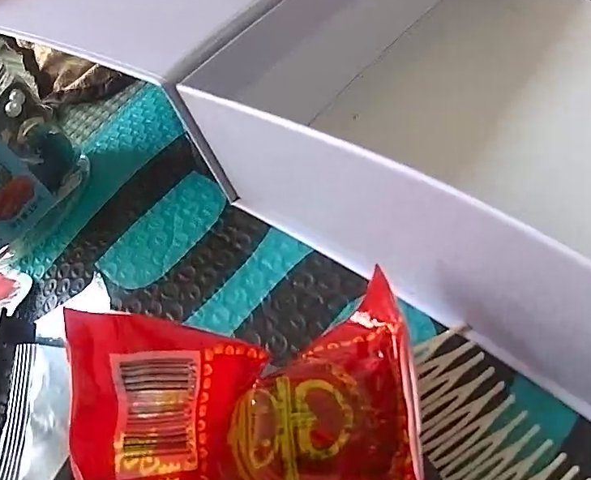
Operator: Guess how far the spot at column 295, row 336 is from the lens.
Robot: 15.4 cm
Operator: What's the distance to the red snack packet at column 251, row 478 from the camera position?
Robot: 9.3 cm
Operator: Please tell me the depth of the spot at column 143, row 157 as seen from the camera.
Robot: 22.5 cm
